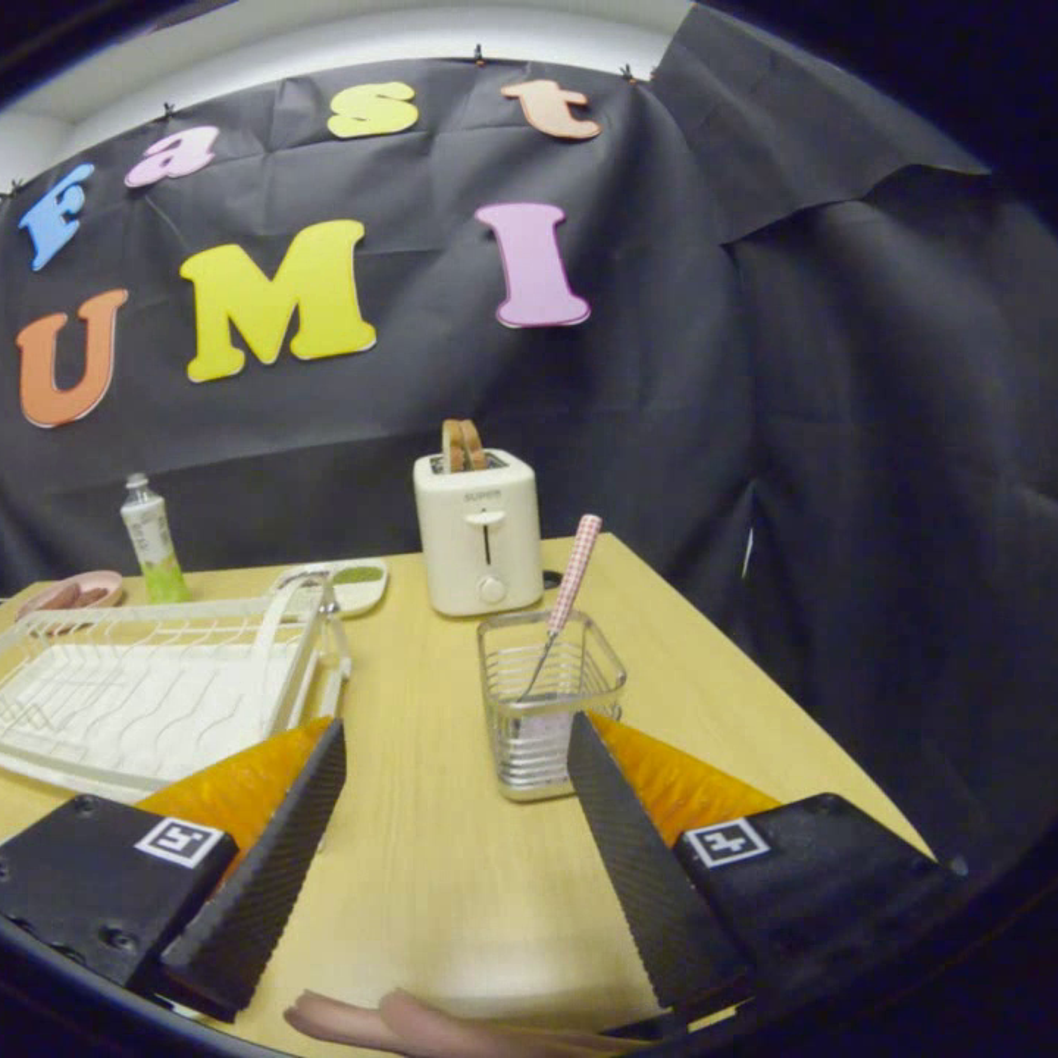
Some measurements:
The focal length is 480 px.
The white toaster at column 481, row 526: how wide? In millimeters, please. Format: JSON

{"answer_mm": 119}

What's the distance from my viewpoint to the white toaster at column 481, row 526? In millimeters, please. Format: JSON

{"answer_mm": 468}

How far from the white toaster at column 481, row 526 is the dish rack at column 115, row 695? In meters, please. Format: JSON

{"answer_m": 0.417}

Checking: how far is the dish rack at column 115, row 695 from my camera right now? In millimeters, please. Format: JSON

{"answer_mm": 333}

